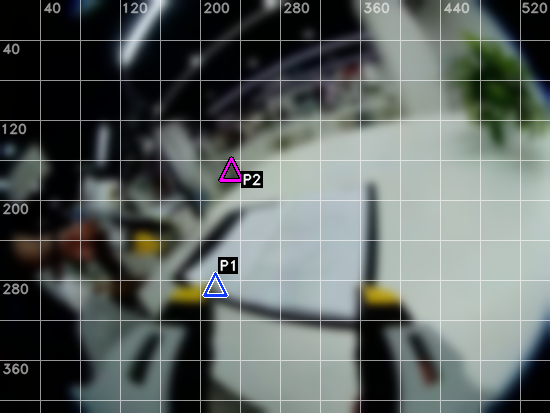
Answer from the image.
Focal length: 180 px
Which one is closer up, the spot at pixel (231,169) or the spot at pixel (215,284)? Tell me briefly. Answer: Should be the spot at pixel (215,284).
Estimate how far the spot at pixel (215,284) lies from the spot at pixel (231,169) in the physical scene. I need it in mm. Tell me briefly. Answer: Somewhere around 3262 millimeters.
